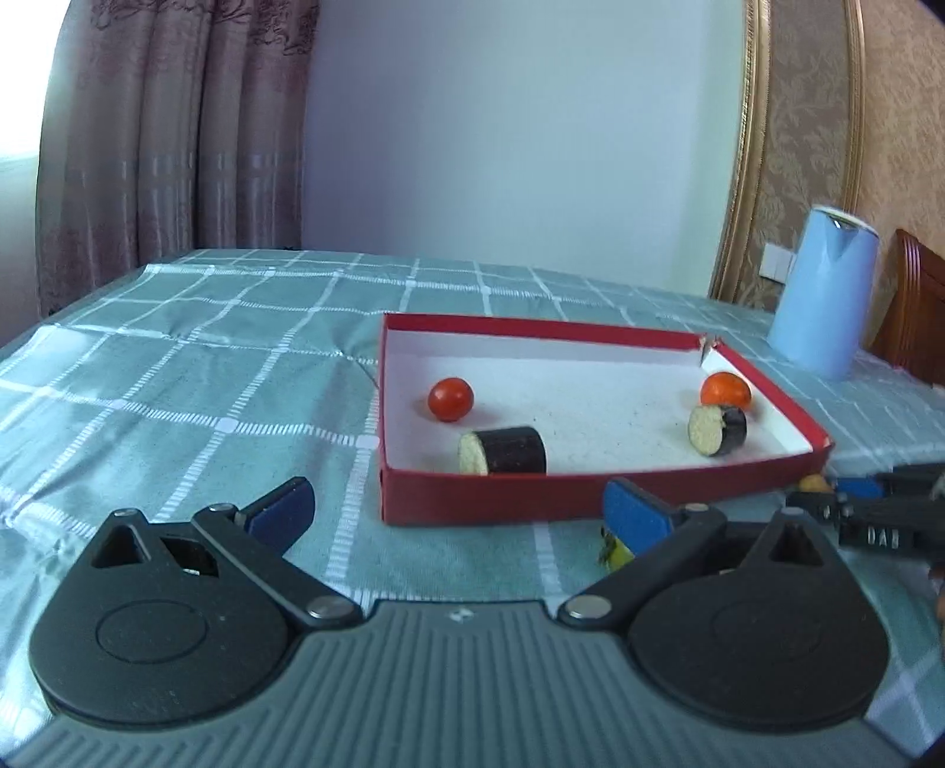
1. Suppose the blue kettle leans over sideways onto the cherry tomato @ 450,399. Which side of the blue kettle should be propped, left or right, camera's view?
left
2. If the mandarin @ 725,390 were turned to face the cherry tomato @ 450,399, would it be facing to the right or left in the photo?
left
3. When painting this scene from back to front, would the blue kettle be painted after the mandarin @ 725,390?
no
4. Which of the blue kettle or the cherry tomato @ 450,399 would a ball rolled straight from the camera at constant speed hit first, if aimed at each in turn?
the cherry tomato
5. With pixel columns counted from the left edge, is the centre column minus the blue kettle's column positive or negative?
negative
